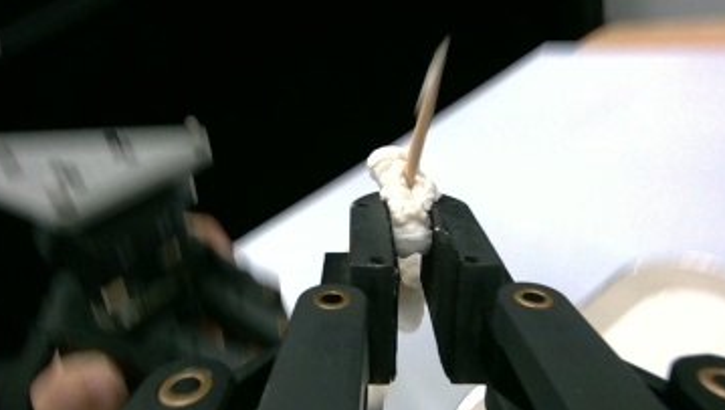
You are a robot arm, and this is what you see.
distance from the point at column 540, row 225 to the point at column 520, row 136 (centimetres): 13.9
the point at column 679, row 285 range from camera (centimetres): 20.3
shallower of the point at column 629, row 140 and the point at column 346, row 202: point at column 629, row 140
